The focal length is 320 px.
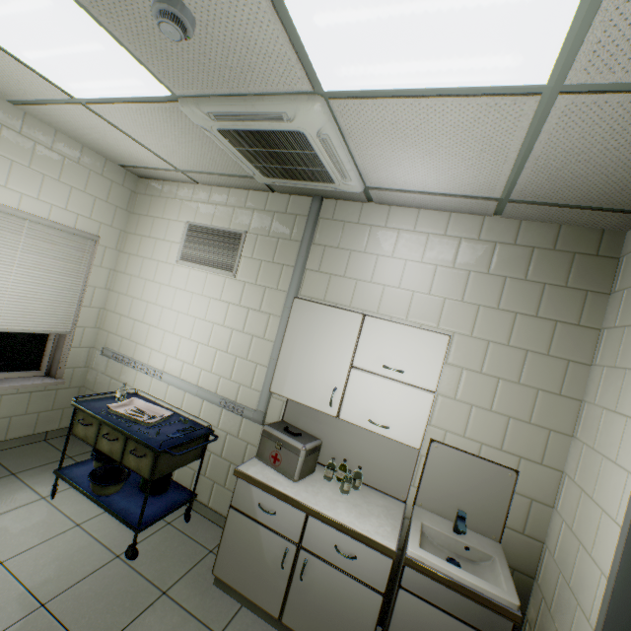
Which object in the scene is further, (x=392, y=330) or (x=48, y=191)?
(x=48, y=191)

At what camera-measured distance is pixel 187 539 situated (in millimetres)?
2781

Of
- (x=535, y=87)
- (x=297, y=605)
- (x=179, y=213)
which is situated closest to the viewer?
(x=535, y=87)

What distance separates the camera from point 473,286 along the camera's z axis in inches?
96.6

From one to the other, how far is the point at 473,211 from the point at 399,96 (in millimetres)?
1280

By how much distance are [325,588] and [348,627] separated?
25 cm

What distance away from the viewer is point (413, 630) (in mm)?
1878

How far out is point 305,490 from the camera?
2.29 m

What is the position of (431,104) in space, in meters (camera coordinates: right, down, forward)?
(0.54, -0.99, 1.47)

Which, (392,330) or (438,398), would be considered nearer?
(392,330)

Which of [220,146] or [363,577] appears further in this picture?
[220,146]

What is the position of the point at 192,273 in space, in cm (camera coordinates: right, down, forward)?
(-135, -46, 348)

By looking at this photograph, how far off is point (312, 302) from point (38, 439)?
3638 millimetres

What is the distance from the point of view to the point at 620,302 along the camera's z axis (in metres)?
1.99

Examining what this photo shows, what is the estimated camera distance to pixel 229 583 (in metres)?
2.33

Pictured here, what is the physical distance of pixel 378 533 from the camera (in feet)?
6.61

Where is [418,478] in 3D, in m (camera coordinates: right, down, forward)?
(0.80, 1.27, 2.46)

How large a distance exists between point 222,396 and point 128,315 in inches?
65.5

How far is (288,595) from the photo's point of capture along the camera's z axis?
216cm

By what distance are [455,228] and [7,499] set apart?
440cm

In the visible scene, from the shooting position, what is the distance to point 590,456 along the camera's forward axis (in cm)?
188

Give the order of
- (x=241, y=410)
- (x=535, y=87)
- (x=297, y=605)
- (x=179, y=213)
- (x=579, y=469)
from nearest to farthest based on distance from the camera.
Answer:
(x=535, y=87) → (x=579, y=469) → (x=297, y=605) → (x=241, y=410) → (x=179, y=213)

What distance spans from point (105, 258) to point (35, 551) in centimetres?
288
